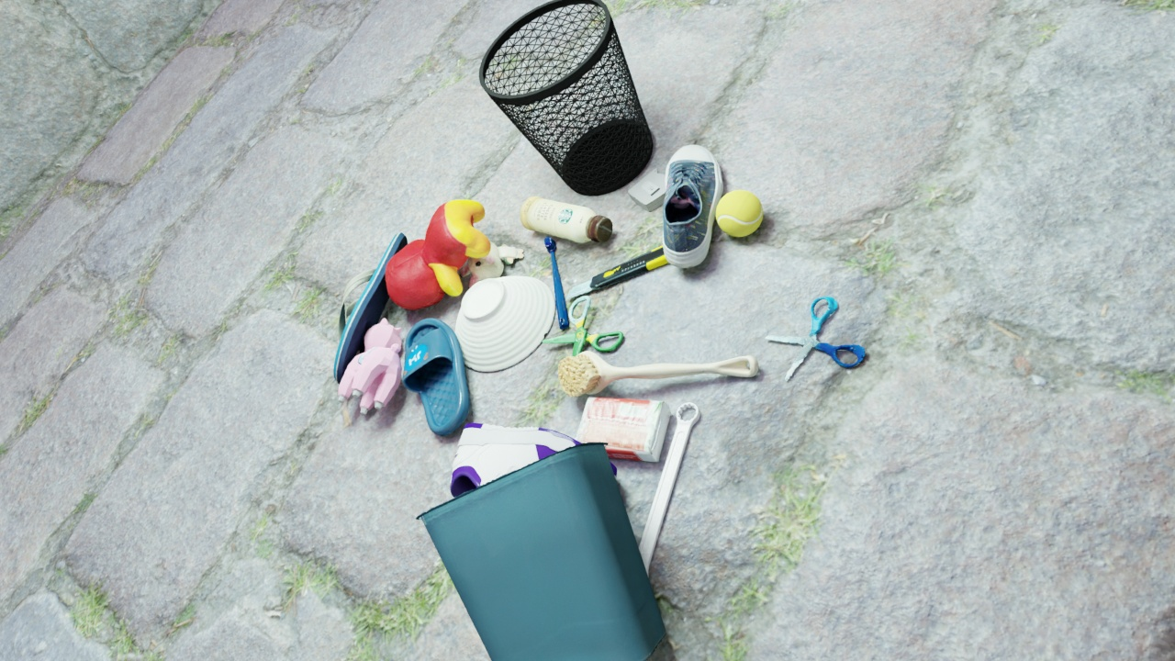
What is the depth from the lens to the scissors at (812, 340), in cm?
104.1
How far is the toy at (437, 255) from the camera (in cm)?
136.4
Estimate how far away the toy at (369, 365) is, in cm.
132.3
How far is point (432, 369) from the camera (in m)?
1.23
